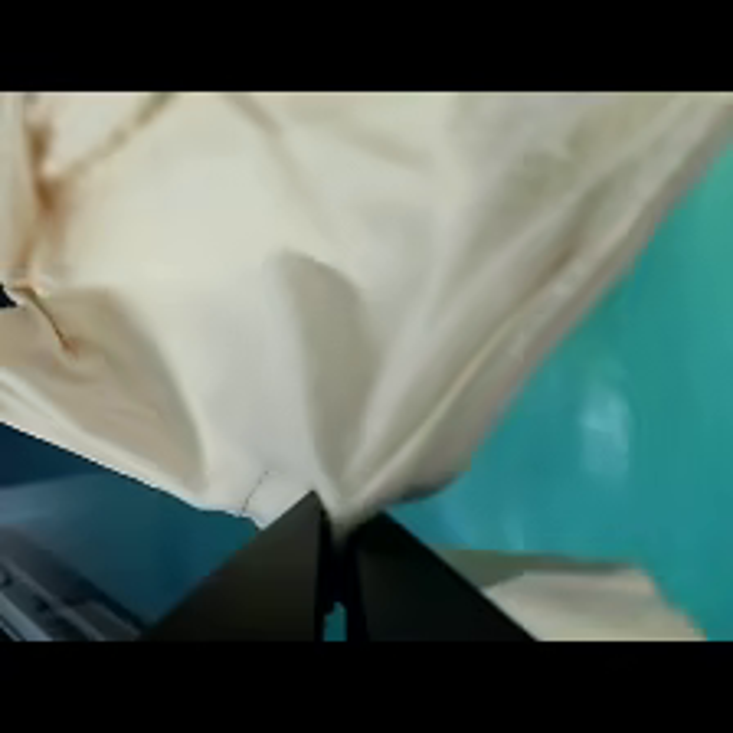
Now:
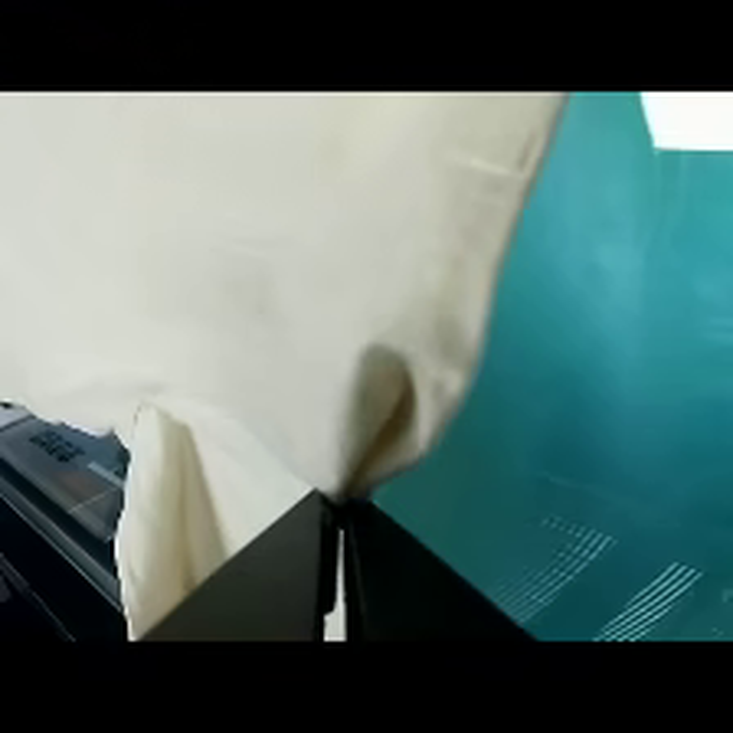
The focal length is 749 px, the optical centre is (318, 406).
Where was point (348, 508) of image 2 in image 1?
on the gripper
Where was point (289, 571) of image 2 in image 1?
on the gripper
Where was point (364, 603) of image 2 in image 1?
on the gripper
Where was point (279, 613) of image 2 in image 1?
on the gripper
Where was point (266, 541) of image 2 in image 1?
on the gripper
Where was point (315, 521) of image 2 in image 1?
on the gripper
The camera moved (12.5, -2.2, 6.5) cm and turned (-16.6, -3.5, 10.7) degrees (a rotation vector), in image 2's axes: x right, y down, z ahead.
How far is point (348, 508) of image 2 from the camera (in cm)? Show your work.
Same point in image 1: it moves with the camera, so can't triangulate
Depth by eye ≈ 14.8 cm
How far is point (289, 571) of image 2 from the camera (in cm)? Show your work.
Same point in image 1: it moves with the camera, so can't triangulate
Depth by eye ≈ 11.9 cm
